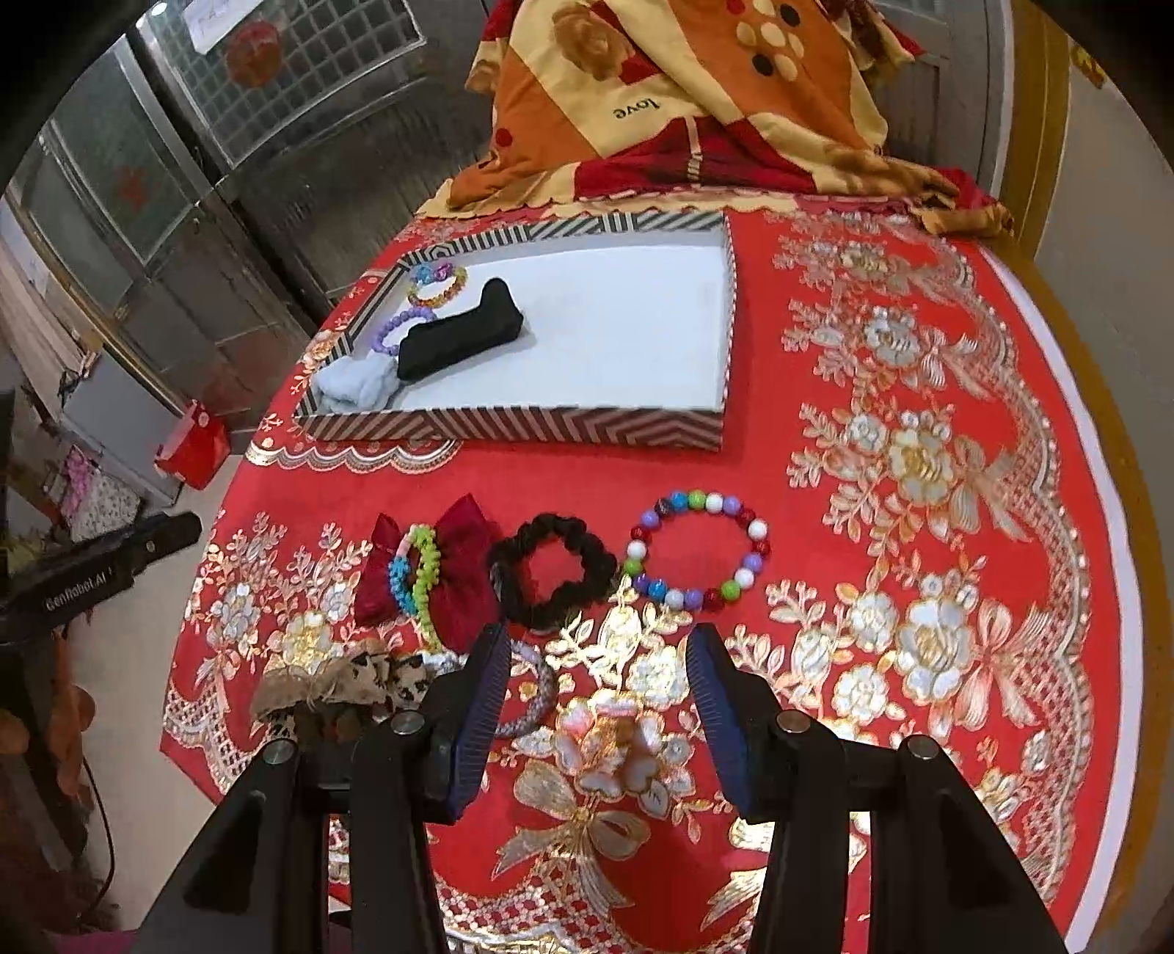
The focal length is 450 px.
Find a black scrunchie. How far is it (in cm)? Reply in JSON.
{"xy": [569, 597], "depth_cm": 21.8}
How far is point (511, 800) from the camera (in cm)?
18.7
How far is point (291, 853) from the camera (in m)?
0.04
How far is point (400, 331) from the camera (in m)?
0.38
